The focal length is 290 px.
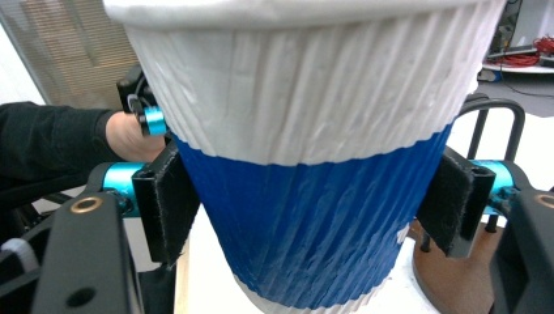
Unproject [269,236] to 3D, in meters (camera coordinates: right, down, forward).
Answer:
(-0.002, 0.019, 0.068)

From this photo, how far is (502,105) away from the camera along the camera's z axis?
0.195 metres

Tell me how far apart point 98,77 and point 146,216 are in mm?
2706

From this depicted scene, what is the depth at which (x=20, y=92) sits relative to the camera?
2.064m

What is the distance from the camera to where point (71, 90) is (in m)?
2.262

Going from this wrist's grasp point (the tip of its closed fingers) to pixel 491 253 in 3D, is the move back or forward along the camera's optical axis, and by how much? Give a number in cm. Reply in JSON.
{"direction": "forward", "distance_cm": 11.6}

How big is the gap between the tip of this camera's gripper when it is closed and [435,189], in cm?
4.8

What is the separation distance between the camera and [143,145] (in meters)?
0.261

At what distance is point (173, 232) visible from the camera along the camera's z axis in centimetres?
8.3

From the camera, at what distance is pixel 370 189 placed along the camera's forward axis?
0.201 feet

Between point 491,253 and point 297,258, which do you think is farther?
point 491,253

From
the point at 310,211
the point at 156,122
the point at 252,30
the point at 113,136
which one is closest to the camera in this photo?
the point at 252,30

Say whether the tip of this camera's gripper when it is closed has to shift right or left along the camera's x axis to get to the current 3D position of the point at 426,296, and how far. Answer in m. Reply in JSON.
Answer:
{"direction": "right", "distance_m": 0.105}

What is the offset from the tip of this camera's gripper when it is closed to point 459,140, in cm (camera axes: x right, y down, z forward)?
(25.3, -2.9, 29.4)

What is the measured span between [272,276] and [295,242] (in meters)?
0.017

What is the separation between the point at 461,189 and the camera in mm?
74

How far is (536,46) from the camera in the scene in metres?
2.278

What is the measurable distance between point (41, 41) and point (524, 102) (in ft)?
11.474

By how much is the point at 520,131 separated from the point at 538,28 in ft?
9.988

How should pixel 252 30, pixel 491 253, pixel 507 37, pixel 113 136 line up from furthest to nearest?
pixel 507 37, pixel 113 136, pixel 491 253, pixel 252 30

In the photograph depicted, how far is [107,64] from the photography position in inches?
89.49

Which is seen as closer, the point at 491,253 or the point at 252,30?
the point at 252,30

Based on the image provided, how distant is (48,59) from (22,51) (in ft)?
0.494

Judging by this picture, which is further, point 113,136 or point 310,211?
point 113,136

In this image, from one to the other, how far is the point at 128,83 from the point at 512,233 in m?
0.184

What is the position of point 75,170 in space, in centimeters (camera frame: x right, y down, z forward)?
(-23.0, 1.6, 32.2)

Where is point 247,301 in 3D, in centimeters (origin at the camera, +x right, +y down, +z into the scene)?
(-2.4, 12.0, 23.3)
